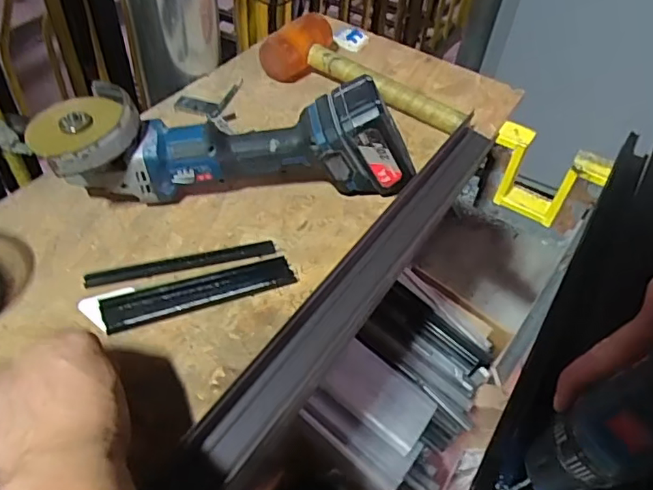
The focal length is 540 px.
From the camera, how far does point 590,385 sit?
0.302 metres

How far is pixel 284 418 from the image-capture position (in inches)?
17.31

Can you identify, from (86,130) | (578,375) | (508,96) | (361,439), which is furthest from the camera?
(361,439)

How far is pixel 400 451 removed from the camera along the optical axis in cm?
83.1

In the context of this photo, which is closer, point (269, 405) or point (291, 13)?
point (269, 405)

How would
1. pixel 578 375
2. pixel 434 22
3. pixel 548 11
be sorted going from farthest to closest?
1. pixel 434 22
2. pixel 548 11
3. pixel 578 375

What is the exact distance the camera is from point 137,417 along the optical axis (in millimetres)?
427

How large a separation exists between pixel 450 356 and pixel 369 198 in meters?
0.466

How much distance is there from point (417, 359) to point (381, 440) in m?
0.161

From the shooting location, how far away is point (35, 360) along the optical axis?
0.332m

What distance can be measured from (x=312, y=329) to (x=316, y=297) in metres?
0.028

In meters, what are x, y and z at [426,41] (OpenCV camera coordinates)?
(0.453, -0.920, 2.434)

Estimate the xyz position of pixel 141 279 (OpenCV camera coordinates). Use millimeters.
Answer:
(-173, 32, 505)

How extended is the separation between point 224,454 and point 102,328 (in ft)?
0.529

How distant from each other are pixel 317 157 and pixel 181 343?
22.3 cm

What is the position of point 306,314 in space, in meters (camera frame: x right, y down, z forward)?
(-0.017, 0.061, 0.472)

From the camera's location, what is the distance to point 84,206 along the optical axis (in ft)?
1.848

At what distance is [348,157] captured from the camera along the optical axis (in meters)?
0.544

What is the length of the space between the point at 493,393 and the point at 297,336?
2.311ft

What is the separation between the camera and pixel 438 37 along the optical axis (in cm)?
244.1

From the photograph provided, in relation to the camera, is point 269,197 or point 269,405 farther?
point 269,197

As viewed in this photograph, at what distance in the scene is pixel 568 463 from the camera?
1.017ft
